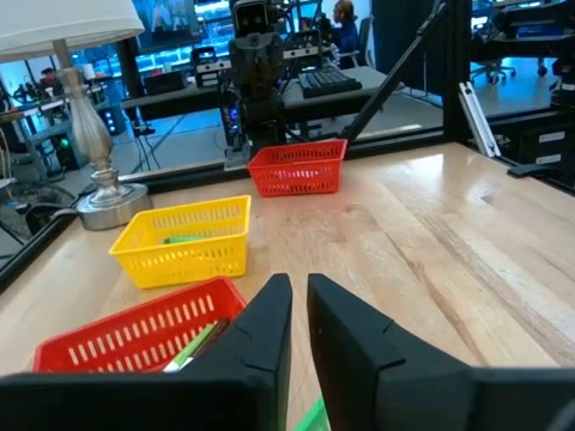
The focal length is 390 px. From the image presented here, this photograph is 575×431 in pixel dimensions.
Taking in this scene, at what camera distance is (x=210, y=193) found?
0.70 m

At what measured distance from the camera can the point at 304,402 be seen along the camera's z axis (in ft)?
0.90

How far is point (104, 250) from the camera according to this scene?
0.55 meters

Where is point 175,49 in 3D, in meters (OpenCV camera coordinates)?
(-0.369, -0.544, 1.247)

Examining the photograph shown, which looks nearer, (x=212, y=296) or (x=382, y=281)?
(x=212, y=296)

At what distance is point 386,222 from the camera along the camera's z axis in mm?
509

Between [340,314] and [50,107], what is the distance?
195.21 inches

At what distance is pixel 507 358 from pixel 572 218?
0.808ft

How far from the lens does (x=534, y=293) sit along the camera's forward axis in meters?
0.35

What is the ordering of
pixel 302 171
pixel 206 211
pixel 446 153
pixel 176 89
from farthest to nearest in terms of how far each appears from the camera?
pixel 176 89 > pixel 446 153 > pixel 302 171 > pixel 206 211

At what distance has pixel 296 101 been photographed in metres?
1.07

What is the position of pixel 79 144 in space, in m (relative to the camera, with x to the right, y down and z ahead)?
(-0.336, -0.115, 0.600)

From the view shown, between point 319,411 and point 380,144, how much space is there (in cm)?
62.4

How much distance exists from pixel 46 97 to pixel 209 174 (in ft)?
14.65

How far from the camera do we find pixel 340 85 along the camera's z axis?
3.464 ft

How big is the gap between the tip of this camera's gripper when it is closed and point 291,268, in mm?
329

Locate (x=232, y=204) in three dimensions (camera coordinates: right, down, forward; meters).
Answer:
(-0.072, -0.015, 0.504)

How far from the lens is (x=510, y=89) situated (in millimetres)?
3832

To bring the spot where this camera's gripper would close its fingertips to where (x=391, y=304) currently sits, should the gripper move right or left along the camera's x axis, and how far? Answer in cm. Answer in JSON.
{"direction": "right", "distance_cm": 9.2}

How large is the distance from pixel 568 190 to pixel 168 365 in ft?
1.71

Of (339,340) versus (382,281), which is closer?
(339,340)

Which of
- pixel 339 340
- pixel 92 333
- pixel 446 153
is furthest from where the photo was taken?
pixel 446 153

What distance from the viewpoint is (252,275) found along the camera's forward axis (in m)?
0.43

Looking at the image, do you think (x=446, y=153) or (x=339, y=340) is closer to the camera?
(x=339, y=340)

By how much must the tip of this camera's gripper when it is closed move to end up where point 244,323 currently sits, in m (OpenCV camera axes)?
(-0.010, 0.001, -0.036)

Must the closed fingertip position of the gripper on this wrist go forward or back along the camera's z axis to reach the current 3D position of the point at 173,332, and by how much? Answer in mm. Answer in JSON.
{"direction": "forward", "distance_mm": 208}

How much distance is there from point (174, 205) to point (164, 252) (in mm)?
284
